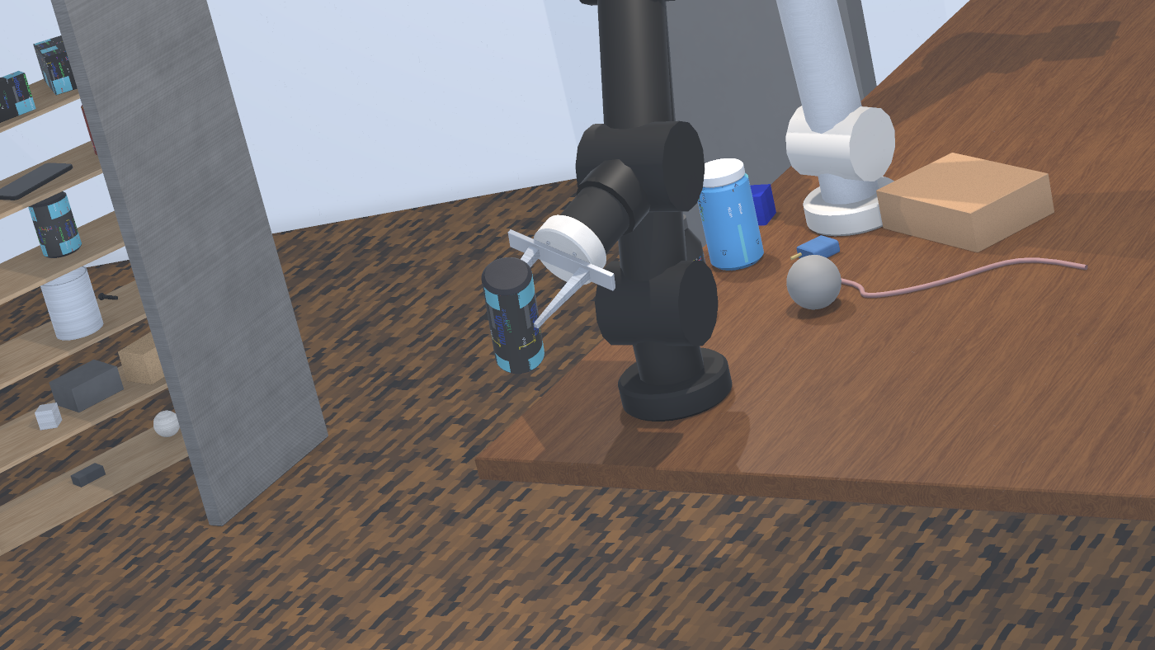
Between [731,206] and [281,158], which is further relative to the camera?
[281,158]

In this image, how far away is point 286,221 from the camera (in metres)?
6.432

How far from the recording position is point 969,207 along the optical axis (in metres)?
3.459

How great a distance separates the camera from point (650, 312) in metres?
3.169

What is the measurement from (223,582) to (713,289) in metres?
1.860

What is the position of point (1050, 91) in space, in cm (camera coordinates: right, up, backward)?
(66.7, 33.0, -393.5)

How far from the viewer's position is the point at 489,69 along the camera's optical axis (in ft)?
20.506

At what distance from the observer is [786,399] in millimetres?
3195

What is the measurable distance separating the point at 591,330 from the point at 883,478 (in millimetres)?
2572

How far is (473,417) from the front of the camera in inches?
206.80

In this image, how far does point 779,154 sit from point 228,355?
112.2 centimetres

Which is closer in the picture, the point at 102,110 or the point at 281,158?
the point at 102,110

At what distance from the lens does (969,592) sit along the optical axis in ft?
13.966

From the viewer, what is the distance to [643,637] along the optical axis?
4.350 meters

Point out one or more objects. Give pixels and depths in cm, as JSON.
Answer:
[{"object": "box", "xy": [965, 201], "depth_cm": 348.0}, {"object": "ball", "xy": [813, 282], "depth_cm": 337.1}]

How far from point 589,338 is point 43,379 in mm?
1241

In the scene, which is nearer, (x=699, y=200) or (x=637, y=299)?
(x=637, y=299)

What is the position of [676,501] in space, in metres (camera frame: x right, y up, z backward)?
(0.168, -0.300, -4.753)
